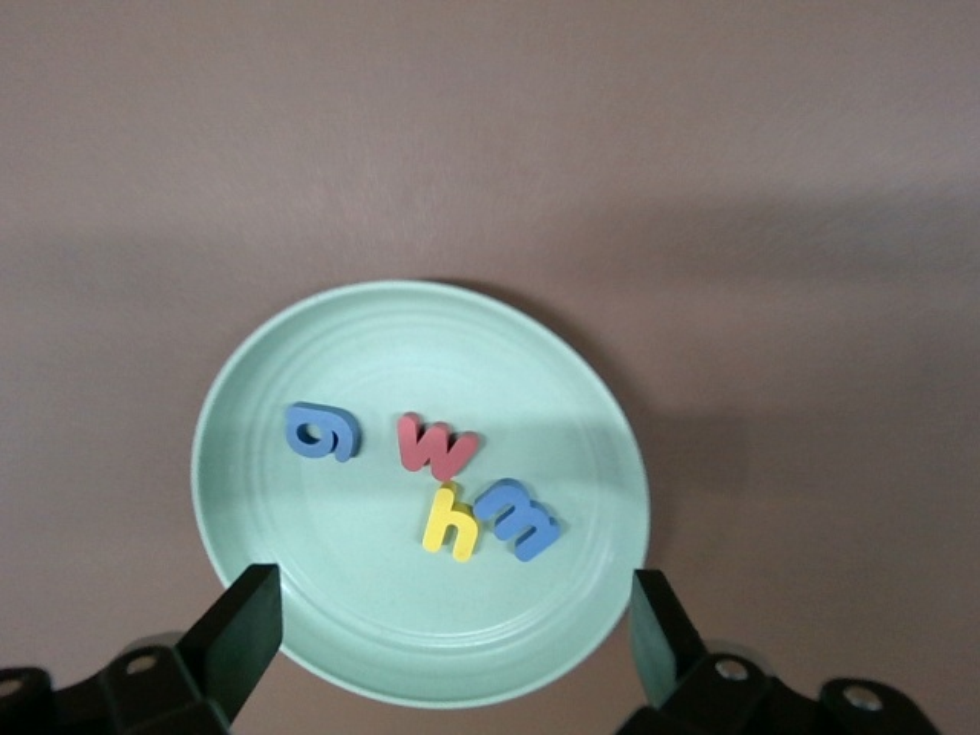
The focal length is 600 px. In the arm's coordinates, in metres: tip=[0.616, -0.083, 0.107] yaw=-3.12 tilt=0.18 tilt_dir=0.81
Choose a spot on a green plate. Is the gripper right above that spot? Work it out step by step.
Green plate: pixel (400, 328)
Going straight down, the gripper lands at: (500, 463)
Offset right in the image ≈ -0.041 m
Offset up in the image ≈ 0.061 m
Image right, in the arm's axes = (cos(yaw), sin(yaw)) = (cos(-3.12), sin(-3.12)) = (-1.000, -0.022)
Image up, in the arm's axes = (-sin(yaw), cos(yaw)) = (0.022, -1.000)
Move = offset right × image right + offset up × image up = -0.041 × (-1.000, -0.022) + 0.061 × (0.022, -1.000) = (0.042, -0.060) m
Target = tip + move = (0.616, -0.083) + (0.042, -0.060) = (0.658, -0.143) m
Distance to move = √(0.042² + (-0.060)²) = 0.073 m
Lined up (within 0.02 m)? 0.073 ≥ 0.02, so no
